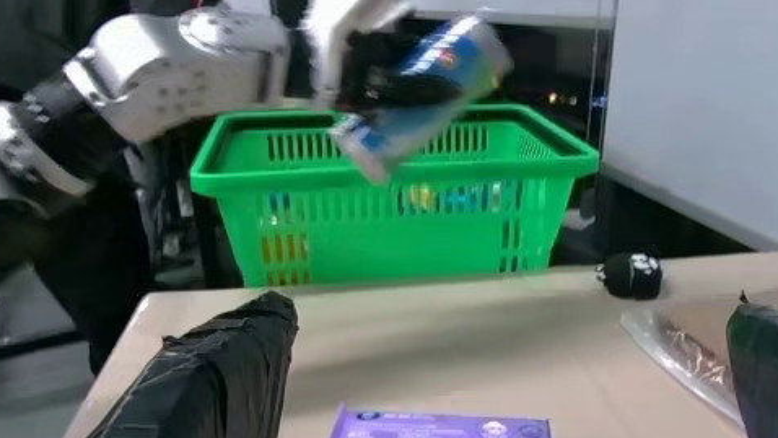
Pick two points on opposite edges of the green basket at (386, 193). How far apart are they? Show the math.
Real size ≈ 34.3 cm
Endpoints: (218, 201), (571, 185)
Size in the image = √((571 - 218)² + (201 - 185)²) = 353 px
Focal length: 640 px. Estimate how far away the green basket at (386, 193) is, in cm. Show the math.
Depth = focal length × real size / size in the image = 640 × 34.3 / 353 = 62.2 cm
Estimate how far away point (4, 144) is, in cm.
34.0
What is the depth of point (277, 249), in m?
0.636
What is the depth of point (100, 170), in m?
0.369
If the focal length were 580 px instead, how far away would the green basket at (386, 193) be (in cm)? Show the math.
Depth = focal length × real size / size in the image = 580 × 34.3 / 353 = 56.4 cm
